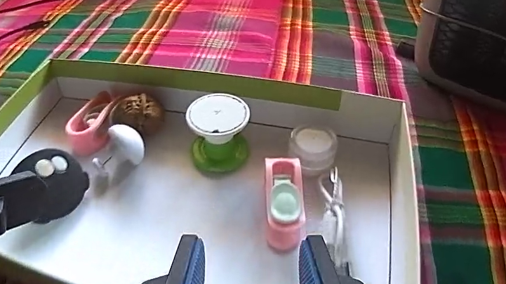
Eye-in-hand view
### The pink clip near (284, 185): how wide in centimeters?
Approximately 1.8cm

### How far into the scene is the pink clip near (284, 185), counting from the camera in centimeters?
Approximately 18.4cm

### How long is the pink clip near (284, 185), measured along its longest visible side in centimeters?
Approximately 4.7cm

